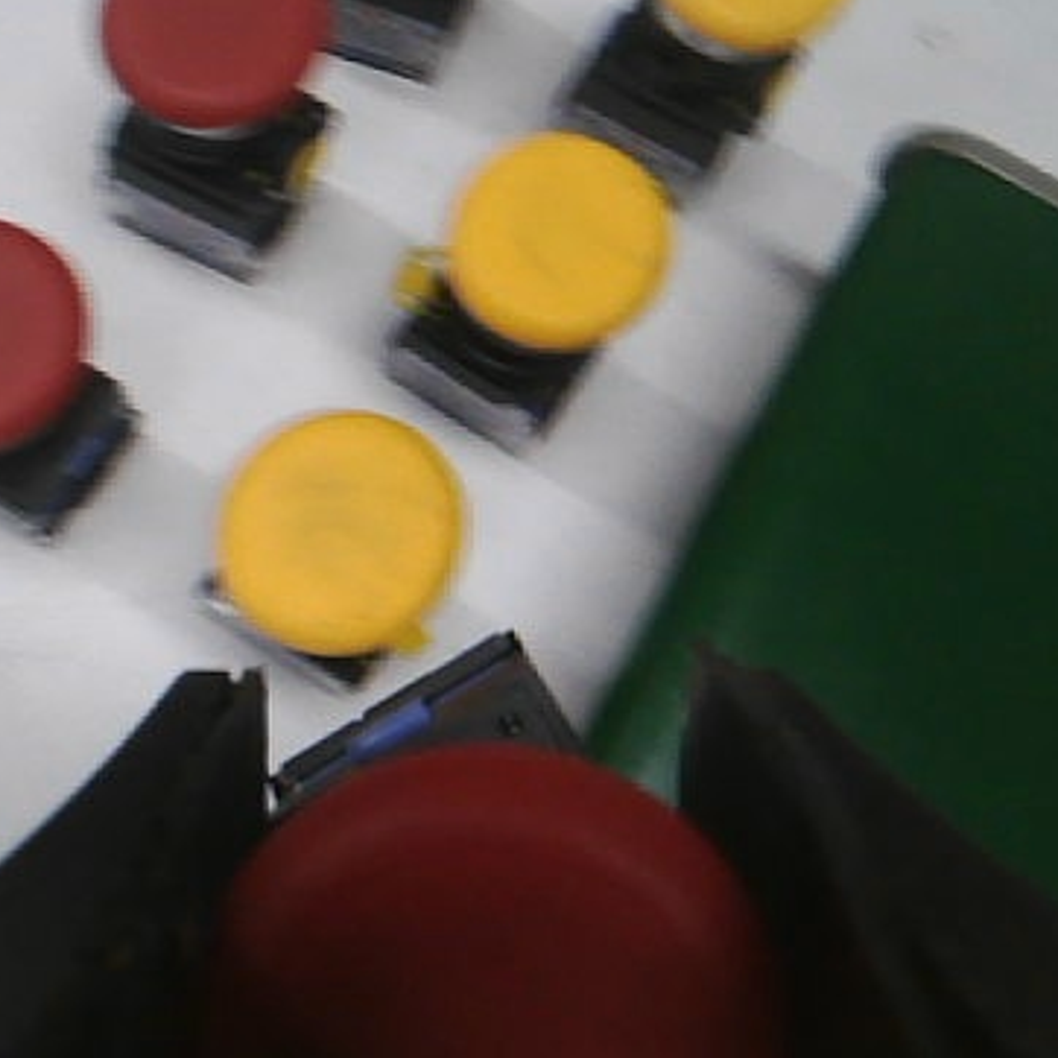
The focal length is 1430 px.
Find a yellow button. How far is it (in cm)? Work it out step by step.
Pixel: (340, 515)
Edges: (341, 413), (341, 656)
Size in pixels = 656 - 413 = 243 px
True size ≈ 3.7 cm
Distance from the camera = focal length × true size / size in pixels = 1430 × 3.7 / 243 = 21.8 cm
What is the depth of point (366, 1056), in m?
0.095
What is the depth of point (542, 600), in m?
0.293
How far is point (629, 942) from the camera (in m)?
0.095
